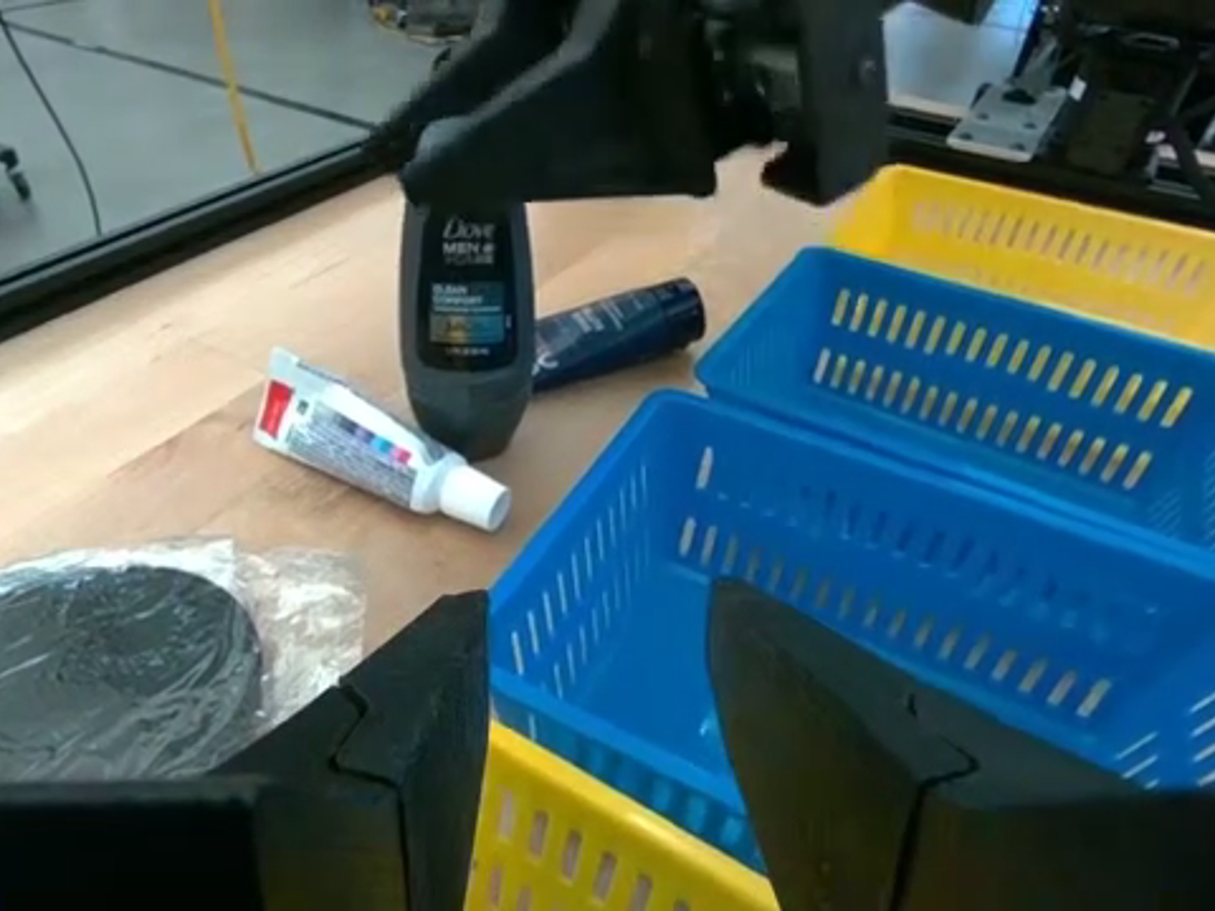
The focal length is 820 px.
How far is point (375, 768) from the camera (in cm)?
6.0
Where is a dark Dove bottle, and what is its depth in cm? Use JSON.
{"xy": [459, 320], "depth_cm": 26.1}
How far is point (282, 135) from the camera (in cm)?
318.5
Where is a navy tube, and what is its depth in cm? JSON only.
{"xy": [616, 322], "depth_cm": 33.5}
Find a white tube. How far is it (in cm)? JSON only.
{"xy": [378, 454], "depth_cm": 27.0}
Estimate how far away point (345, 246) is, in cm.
43.4
